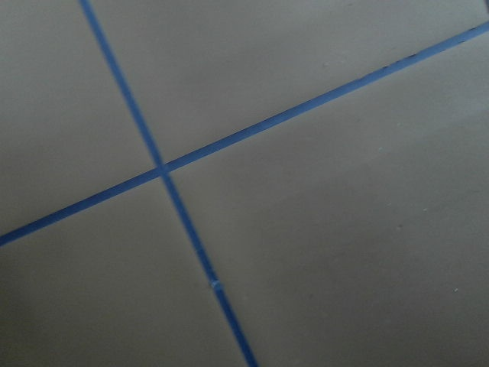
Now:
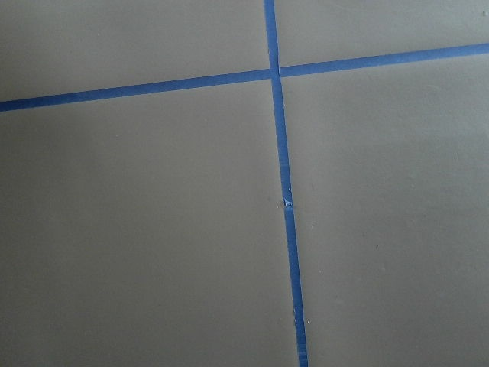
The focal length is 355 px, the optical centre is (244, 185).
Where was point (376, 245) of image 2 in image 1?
[309, 296]
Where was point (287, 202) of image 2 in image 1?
[214, 283]
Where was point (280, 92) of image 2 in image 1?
[172, 185]
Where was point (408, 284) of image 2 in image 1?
[352, 323]
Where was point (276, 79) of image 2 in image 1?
[165, 175]
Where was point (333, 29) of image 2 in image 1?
[201, 117]
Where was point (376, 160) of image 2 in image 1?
[280, 218]
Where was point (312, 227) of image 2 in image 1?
[245, 299]
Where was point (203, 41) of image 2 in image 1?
[88, 163]
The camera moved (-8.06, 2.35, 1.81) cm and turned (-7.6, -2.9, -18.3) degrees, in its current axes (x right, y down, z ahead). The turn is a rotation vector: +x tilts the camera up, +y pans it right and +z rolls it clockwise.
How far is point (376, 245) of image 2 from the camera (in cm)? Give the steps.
Same point in image 1: (309, 296)
Lens distortion: small
Corrected for the turn = (309, 296) rotated by (7.6, 2.9, 18.3) degrees = (295, 264)
Shift in x = 295 − 376 = -81 px
Pixels from centre = 295 − 244 = 51 px
Depth = (focal length × move right − pixels from centre × move ahead) / shift = (355 × (-8.06) − 51 × 1.81) / (-81) = (-2861.3 − 92.31) / (-81) = -2953.61 / (-81) = 36.5 cm
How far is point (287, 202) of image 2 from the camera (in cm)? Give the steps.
Same point in image 1: (214, 283)
Lens distortion: small
Corrected for the turn = (214, 283) rotated by (7.6, 2.9, 18.3) degrees = (211, 223)
Shift in x = 211 − 287 = -76 px
Pixels from centre = 211 − 244 = -33 px
Depth = (focal length × move right − pixels from centre × move ahead) / shift = (355 × (-8.06) − (-33) × 1.81) / (-76) = (-2861.3 − (-59.73)) / (-76) = -2801.57 / (-76) = 36.9 cm
